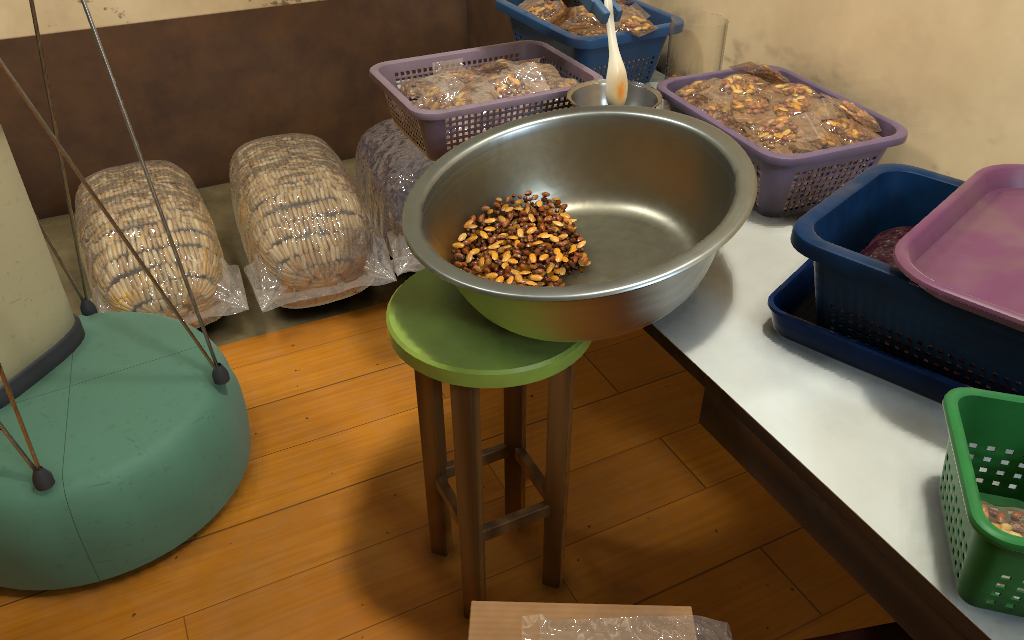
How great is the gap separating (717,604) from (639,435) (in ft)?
1.284

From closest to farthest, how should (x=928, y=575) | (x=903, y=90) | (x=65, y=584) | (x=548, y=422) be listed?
(x=928, y=575) < (x=548, y=422) < (x=903, y=90) < (x=65, y=584)

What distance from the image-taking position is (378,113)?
2.612m

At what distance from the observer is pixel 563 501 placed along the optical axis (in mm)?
1194

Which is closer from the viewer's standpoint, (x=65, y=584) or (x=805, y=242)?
(x=805, y=242)

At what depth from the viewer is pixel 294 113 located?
98.03 inches

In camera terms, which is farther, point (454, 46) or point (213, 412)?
point (454, 46)

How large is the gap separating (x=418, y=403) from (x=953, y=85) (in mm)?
875

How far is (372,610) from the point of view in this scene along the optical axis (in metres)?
1.284

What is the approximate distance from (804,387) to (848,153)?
1.343 ft

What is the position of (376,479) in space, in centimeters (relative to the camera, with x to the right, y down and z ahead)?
(-25.2, 29.7, 151.0)

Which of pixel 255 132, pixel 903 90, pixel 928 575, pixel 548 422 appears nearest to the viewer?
pixel 928 575

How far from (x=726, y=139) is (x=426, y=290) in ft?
1.410

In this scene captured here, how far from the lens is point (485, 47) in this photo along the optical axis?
1515mm

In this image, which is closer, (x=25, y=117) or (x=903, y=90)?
(x=903, y=90)

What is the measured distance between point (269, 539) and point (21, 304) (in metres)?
0.567

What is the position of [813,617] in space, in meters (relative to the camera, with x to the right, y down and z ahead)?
(0.473, 0.466, 1.273)

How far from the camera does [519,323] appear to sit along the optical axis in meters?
0.933

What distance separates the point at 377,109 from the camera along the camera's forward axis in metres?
2.603

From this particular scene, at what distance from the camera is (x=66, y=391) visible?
4.528 ft

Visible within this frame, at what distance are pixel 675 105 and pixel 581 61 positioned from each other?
0.334 metres

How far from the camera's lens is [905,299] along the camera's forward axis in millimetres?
824

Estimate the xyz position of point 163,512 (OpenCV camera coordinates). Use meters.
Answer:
(-0.563, 0.311, 1.312)
